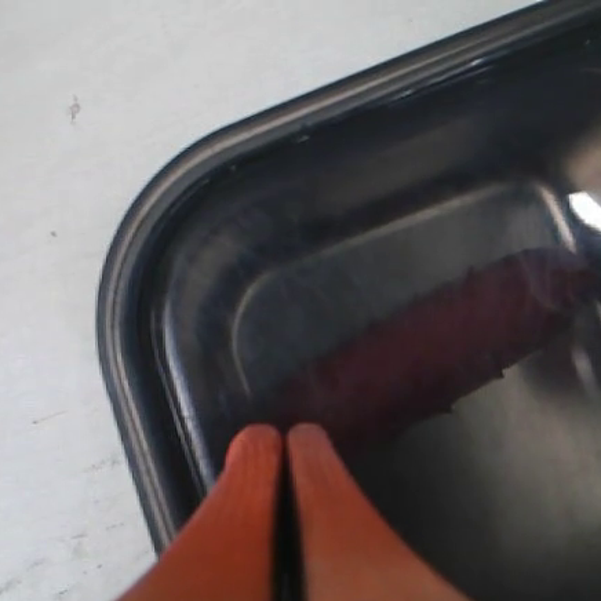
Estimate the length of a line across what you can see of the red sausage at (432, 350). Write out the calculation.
Real size ≈ 2.6 cm
Endpoints: (404, 305), (461, 396)
Apparent size = √((461 − 404)² + (396 − 305)²) = 107 px
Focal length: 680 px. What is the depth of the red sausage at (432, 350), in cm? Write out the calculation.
Depth = focal length × real size ÷ apparent size = 680 × 2.6 ÷ 107 = 16.5 cm
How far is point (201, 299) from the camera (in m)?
0.168
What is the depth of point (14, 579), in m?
0.175
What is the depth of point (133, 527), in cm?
17.5
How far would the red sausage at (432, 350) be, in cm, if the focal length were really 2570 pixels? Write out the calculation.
Depth = focal length × real size ÷ apparent size = 2570 × 2.6 ÷ 107 = 62.4 cm
